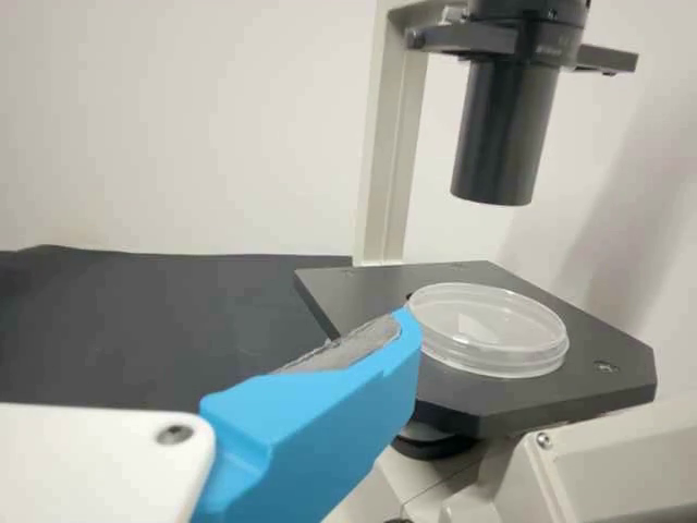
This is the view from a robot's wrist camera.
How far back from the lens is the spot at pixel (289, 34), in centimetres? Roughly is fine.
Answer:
83 centimetres.
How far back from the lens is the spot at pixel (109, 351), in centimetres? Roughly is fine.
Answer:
58 centimetres.
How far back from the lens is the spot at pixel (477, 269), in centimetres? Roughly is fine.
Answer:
40 centimetres.
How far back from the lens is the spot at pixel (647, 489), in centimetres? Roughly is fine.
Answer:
17 centimetres.
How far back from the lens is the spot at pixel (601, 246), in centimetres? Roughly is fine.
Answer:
53 centimetres.
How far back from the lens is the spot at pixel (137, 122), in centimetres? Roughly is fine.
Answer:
85 centimetres.
